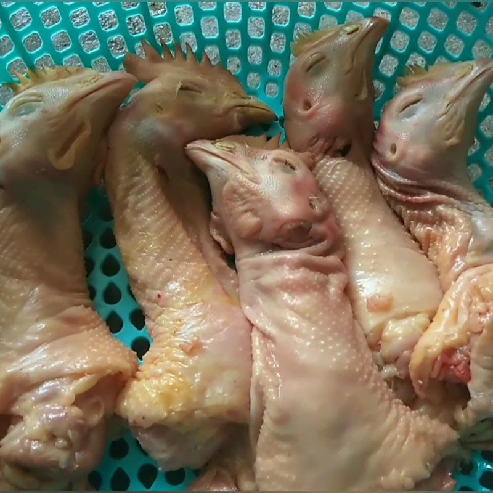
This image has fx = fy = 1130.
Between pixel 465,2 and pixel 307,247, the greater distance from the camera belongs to pixel 465,2.
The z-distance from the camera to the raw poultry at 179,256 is 46.4 centimeters.
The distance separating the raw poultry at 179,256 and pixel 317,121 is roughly 8.6 centimeters.
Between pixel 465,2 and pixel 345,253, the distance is 14.5 centimeters.
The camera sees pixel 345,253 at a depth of 46.5 centimeters.
